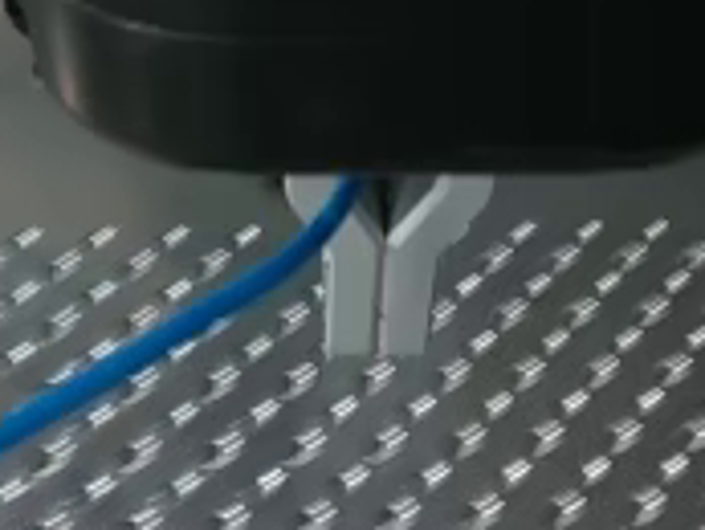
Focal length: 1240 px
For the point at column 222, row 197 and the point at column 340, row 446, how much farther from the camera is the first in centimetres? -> roughly 5.1 centimeters
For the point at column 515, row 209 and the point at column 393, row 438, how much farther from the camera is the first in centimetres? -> roughly 6.1 centimeters
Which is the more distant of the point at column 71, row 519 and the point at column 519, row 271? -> the point at column 519, row 271
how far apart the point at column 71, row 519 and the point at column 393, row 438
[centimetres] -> roughly 7.9 centimeters
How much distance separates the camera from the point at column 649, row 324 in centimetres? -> roughly 34.0 centimeters
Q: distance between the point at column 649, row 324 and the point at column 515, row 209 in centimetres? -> roughly 5.1 centimeters
